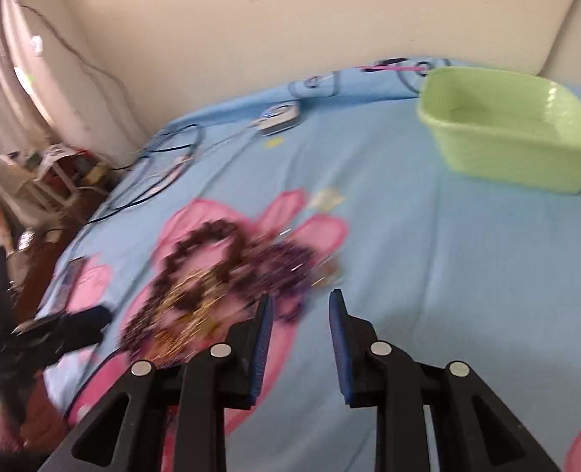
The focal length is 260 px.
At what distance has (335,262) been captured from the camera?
0.556 ft

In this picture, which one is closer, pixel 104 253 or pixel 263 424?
pixel 263 424

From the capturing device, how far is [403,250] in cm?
15.5

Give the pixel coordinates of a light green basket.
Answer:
(515,133)

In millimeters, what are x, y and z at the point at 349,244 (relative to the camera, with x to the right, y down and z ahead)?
(40, 6, 175)

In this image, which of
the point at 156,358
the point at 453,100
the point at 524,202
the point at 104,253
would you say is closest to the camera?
the point at 524,202

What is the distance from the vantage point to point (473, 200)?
154mm

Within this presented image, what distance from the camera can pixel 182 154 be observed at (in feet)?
1.475

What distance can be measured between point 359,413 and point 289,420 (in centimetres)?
3.7

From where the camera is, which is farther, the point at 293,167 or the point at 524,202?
the point at 293,167

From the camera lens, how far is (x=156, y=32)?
372mm

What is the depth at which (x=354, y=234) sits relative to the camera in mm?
178

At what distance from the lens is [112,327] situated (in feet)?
0.713

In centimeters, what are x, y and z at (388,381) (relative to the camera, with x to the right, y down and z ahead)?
(2.7, 4.0, 6.2)

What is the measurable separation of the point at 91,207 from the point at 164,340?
0.687 m

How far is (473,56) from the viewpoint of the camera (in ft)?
0.692

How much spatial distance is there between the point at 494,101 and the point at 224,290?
34.1 centimetres

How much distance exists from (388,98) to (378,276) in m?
0.254
